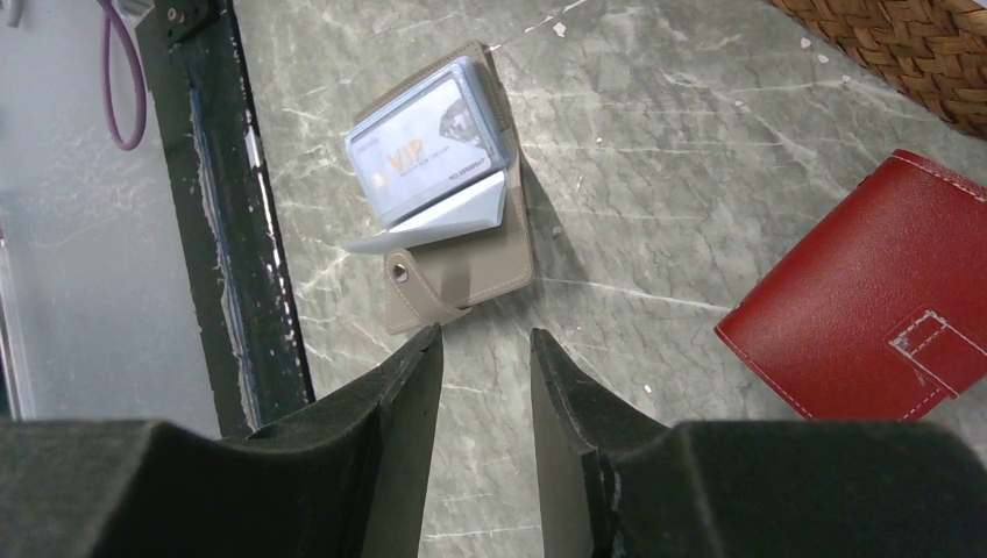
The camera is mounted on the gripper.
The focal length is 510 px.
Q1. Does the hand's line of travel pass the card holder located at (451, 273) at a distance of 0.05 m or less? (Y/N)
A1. N

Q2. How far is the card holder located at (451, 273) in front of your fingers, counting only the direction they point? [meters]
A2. ~0.104 m

